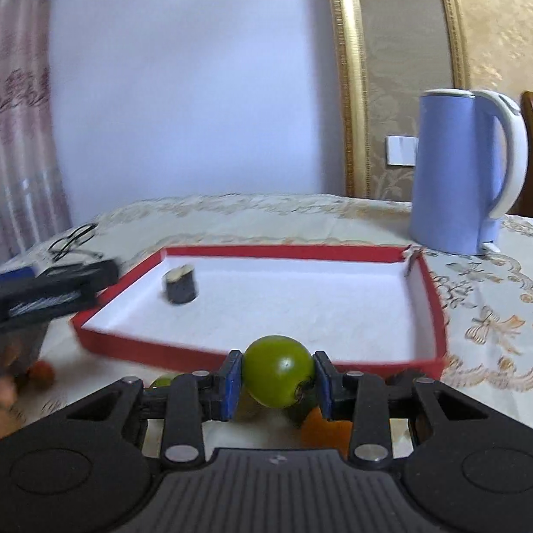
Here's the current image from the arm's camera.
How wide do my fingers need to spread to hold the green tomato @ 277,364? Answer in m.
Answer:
0.029 metres
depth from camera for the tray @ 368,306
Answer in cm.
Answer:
30.6 centimetres
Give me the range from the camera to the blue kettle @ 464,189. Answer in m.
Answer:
0.368 metres
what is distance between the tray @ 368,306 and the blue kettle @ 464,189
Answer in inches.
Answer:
9.0 inches
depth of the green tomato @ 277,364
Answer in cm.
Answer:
12.6 centimetres
